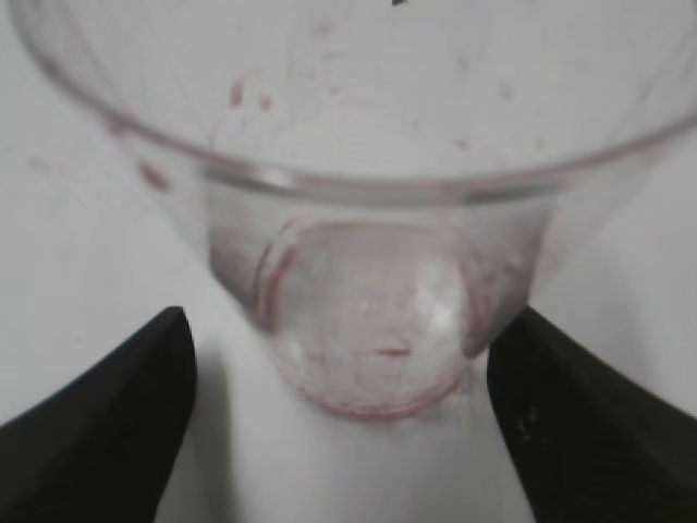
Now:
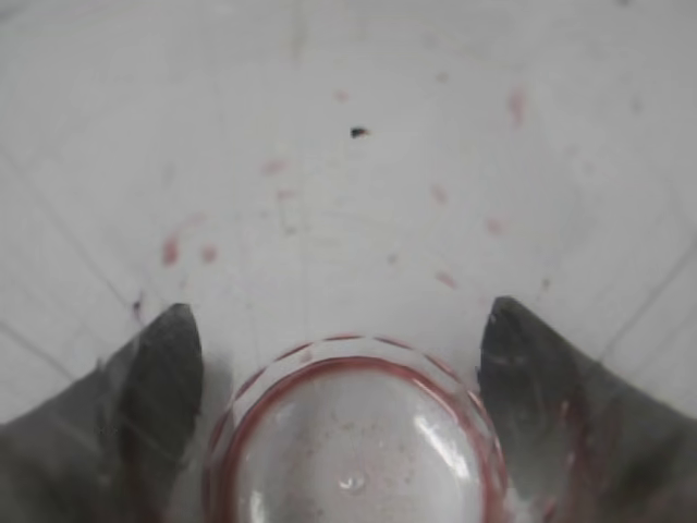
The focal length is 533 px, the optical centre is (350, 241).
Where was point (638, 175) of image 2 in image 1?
[625, 65]
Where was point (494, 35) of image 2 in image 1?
out of view
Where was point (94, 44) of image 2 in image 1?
out of view
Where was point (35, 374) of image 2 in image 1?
[132, 207]
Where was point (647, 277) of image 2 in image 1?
[619, 147]
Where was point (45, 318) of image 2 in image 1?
[134, 168]
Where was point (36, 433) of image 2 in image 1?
on the gripper
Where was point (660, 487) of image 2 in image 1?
on the gripper
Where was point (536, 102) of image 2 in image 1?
out of view
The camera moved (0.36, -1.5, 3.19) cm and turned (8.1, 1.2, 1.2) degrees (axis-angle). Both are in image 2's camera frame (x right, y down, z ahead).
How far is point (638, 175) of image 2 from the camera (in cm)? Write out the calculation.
In image 1: (625, 65)
Lens distortion: small
Without the rotation = (625, 65) rotated by (-8.1, -1.2, -1.2) degrees = (599, 141)
Parallax in x = 599 - 638 = -39 px
Pixels from centre = 599 - 350 = 249 px
Depth = (focal length × move right - pixels from centre × move ahead) / parallax = (533 × 0.36 - 249 × 3.19) / (-39) = (191.88 - 794.31) / (-39) = -602.43 / (-39) = 15.4 cm
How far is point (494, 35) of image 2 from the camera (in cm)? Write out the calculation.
In image 1: out of view, so can't triangulate
Depth ≈ 19.8 cm
